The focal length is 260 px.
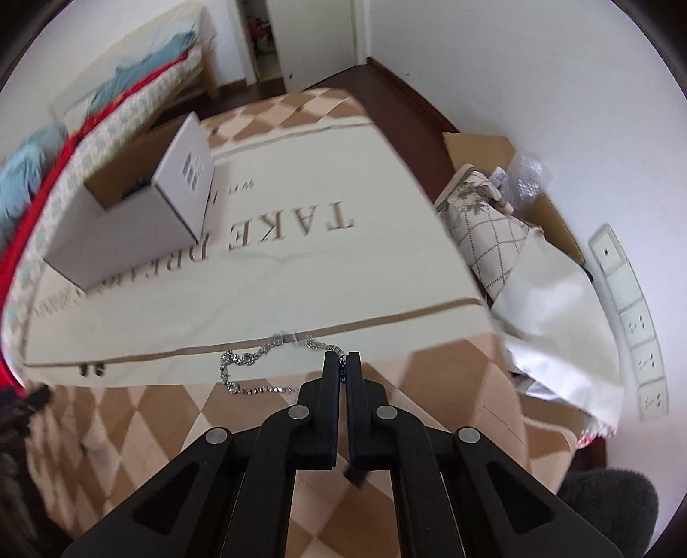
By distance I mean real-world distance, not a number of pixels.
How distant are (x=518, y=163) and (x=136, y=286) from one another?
0.779 metres

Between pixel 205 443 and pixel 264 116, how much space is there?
0.371m

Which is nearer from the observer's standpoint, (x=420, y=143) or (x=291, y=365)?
(x=291, y=365)

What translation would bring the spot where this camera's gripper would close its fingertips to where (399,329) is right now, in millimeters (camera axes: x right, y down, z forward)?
(34, -14, 26)

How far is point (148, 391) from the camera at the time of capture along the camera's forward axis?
14.5cm

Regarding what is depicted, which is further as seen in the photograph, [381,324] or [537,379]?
[537,379]

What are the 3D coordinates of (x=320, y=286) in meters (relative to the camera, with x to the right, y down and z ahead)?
(-0.014, -0.003, 0.172)

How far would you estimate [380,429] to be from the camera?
7.4cm

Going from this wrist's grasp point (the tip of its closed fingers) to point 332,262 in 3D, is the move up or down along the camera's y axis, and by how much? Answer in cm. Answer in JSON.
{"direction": "up", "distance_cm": 5.7}

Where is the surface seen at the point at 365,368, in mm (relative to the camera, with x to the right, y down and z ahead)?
(14, 43, 147)

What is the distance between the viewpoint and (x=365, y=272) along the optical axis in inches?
6.85

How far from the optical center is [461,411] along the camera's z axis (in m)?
0.129

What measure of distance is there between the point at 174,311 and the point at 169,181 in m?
0.098

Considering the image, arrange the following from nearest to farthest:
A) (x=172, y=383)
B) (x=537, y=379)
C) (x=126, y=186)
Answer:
(x=172, y=383)
(x=126, y=186)
(x=537, y=379)

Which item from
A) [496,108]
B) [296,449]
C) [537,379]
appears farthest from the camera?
[496,108]

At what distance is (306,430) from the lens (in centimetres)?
7.4

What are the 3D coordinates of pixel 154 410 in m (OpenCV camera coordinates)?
(-0.132, 0.084, 0.138)

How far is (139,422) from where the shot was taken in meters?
0.134

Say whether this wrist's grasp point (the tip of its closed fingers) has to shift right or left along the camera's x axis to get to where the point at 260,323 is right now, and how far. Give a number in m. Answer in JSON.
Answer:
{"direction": "left", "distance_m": 0.053}

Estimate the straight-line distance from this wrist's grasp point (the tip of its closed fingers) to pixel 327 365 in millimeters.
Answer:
23

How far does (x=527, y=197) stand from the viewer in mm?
542

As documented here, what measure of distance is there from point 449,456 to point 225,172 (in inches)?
11.58

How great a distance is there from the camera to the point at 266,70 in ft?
5.474

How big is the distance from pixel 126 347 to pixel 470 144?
78.8cm

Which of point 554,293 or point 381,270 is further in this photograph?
point 554,293

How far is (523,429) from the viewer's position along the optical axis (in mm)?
118

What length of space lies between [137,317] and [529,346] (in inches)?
22.17
